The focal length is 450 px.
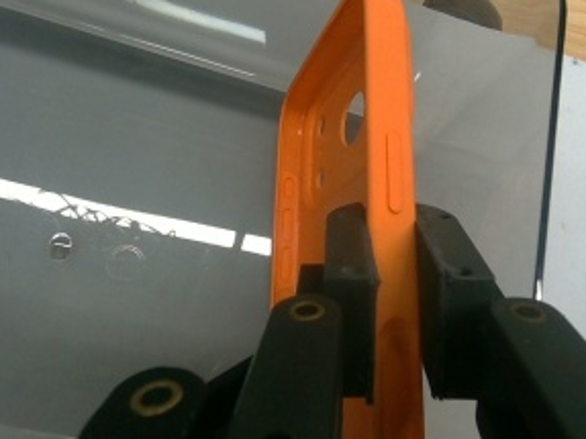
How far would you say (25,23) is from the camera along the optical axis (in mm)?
182

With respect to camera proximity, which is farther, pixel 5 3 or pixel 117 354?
pixel 5 3

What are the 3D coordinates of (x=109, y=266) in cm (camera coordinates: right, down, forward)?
(-6.3, 1.6, 16.3)

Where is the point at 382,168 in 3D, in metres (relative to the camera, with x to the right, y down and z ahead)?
(0.019, -0.011, 0.090)

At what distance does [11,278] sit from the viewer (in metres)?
0.159

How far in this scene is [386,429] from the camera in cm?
7.6

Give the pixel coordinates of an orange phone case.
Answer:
(364, 119)

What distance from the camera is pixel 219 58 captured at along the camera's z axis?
0.610 feet

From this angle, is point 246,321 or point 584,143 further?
point 584,143

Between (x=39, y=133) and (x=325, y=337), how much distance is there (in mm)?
153

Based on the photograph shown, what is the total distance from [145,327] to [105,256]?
0.095ft

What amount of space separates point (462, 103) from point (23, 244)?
0.181 metres

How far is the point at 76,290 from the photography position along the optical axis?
0.160m

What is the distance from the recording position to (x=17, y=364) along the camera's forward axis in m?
0.153

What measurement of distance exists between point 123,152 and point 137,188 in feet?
0.050

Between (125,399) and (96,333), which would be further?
(96,333)

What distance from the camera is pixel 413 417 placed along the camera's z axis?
0.077 m

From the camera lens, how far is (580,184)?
0.620 ft
